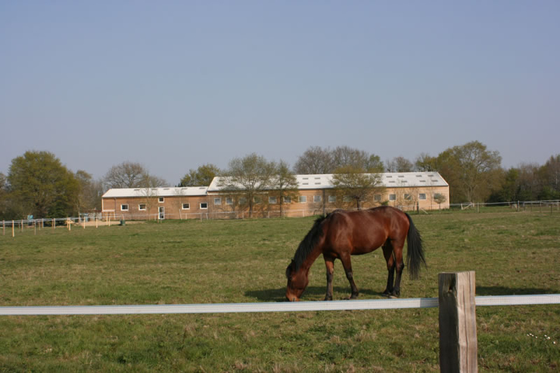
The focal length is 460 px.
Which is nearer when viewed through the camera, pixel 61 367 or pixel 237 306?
pixel 237 306

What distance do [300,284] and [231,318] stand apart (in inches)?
62.9

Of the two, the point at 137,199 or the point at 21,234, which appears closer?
the point at 21,234

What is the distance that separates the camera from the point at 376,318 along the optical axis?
7059mm

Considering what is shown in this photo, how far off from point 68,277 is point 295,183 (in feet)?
173

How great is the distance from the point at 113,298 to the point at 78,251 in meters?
11.9

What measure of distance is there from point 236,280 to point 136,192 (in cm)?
6099

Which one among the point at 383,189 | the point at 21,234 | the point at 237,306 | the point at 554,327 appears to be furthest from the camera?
the point at 383,189

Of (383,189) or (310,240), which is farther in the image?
(383,189)

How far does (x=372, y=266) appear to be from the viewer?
13.1 m

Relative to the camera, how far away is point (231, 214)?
64.7 metres

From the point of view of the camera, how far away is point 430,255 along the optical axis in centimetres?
1486

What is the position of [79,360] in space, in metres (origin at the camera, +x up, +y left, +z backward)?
(-2.11, 2.43, -5.61)

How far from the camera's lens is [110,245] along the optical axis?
22500 mm

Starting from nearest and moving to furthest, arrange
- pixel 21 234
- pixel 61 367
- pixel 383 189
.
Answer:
pixel 61 367, pixel 21 234, pixel 383 189

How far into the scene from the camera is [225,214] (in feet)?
212

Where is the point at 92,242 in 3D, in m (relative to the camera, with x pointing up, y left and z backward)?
(-2.96, 9.94, -24.62)

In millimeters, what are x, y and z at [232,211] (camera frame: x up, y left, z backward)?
(-3513, 6647, -64375)

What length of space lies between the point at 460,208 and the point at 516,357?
189 ft

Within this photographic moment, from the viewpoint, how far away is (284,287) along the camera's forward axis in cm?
1037

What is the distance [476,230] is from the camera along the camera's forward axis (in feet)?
73.9

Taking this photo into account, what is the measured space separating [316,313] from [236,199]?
5732 centimetres

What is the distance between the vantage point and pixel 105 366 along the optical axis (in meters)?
5.37
